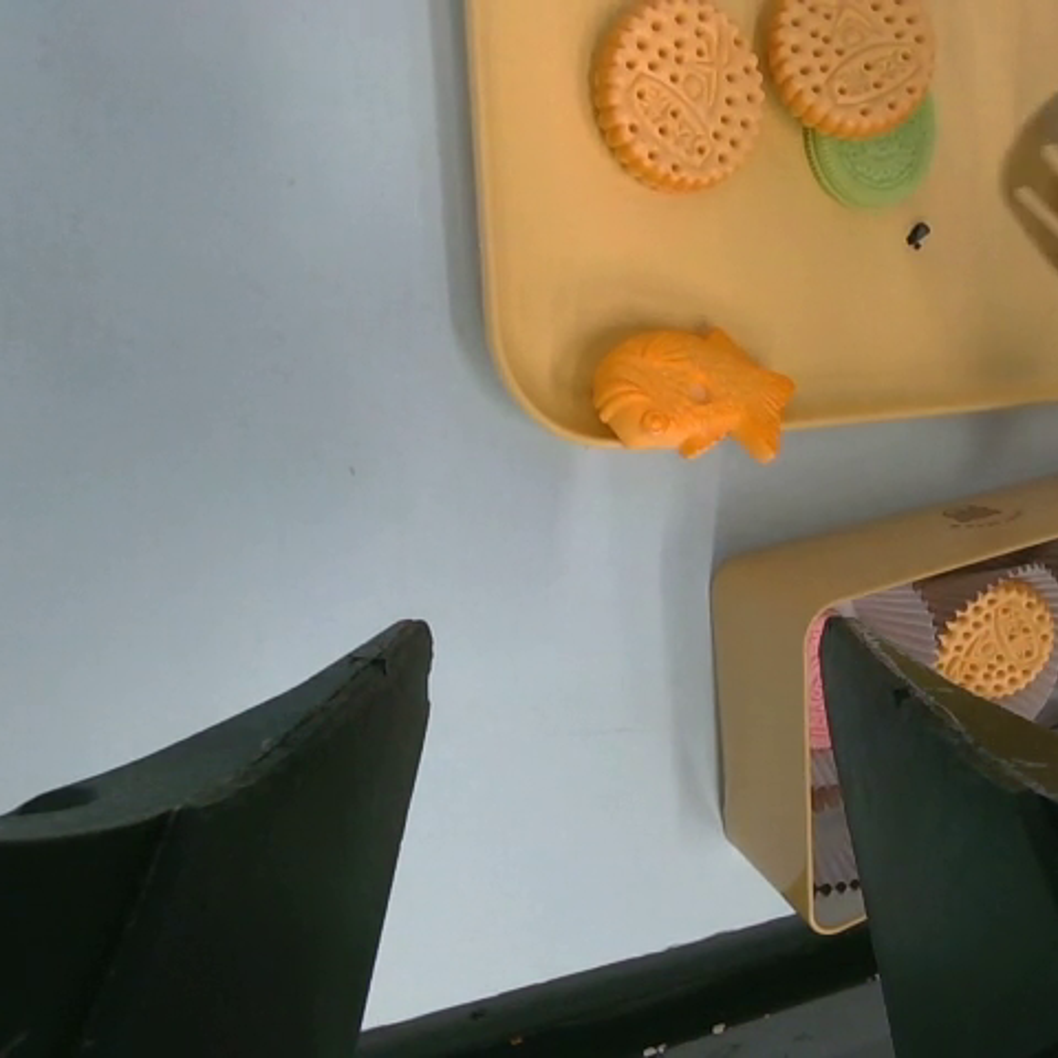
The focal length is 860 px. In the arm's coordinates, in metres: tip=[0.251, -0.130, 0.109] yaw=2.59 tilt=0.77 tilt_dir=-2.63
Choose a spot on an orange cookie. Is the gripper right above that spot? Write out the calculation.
Orange cookie: pixel (677, 82)
Where the gripper would land: (471, 526)
Offset right in the image: about 0.055 m
Offset up in the image: about 0.115 m
Image right, in the arm's axes = (cos(yaw), sin(yaw)) = (cos(2.59), sin(2.59)) = (-0.852, 0.524)
Image up, in the arm's axes = (-sin(yaw), cos(yaw)) = (-0.524, -0.852)
Move = offset right * image right + offset up * image up = 0.055 * (-0.852, 0.524) + 0.115 * (-0.524, -0.852) = (-0.107, -0.069) m
Goal = tip + move = (0.251, -0.130) + (-0.107, -0.069) = (0.144, -0.199) m
Length of the move = sqrt((-0.107)^2 + (-0.069)^2) = 0.127 m
Lined up (within 0.02 m)? 0.127 >= 0.02, so no
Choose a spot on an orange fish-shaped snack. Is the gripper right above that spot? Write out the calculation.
Orange fish-shaped snack: pixel (682, 391)
Where the gripper would land: (471, 526)
Offset right in the image: about 0.052 m
Offset up in the image: about 0.036 m
Image right, in the arm's axes = (cos(yaw), sin(yaw)) = (cos(2.59), sin(2.59)) = (-0.852, 0.524)
Image up, in the arm's axes = (-sin(yaw), cos(yaw)) = (-0.524, -0.852)
Move = offset right * image right + offset up * image up = 0.052 * (-0.852, 0.524) + 0.036 * (-0.524, -0.852) = (-0.063, -0.003) m
Goal = tip + move = (0.251, -0.130) + (-0.063, -0.003) = (0.188, -0.133) m
Length of the move = sqrt((-0.063)^2 + (-0.003)^2) = 0.063 m
Lined up (within 0.02 m)? 0.063 >= 0.02, so no
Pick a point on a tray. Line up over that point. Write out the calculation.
Tray: pixel (882, 329)
Where the gripper would land: (471, 526)
Offset right in the image: about 0.139 m
Offset up in the image: about 0.053 m
Image right, in the arm's axes = (cos(yaw), sin(yaw)) = (cos(2.59), sin(2.59)) = (-0.852, 0.524)
Image up, in the arm's axes = (-sin(yaw), cos(yaw)) = (-0.524, -0.852)
Move = offset right * image right + offset up * image up = 0.139 * (-0.852, 0.524) + 0.053 * (-0.524, -0.852) = (-0.146, 0.028) m
Goal = tip + move = (0.251, -0.130) + (-0.146, 0.028) = (0.105, -0.102) m
Length of the move = sqrt((-0.146)^2 + 0.028^2) = 0.149 m
Lined up before moving (within 0.02 m)? 0.149 >= 0.02, so no
